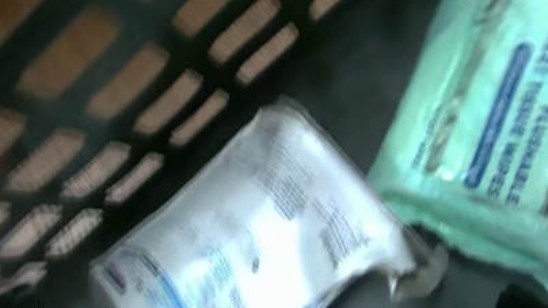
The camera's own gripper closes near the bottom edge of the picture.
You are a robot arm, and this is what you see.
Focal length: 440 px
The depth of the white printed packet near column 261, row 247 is 14.8 cm.
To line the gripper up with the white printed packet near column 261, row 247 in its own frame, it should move 0.4 cm left and 2.2 cm down.
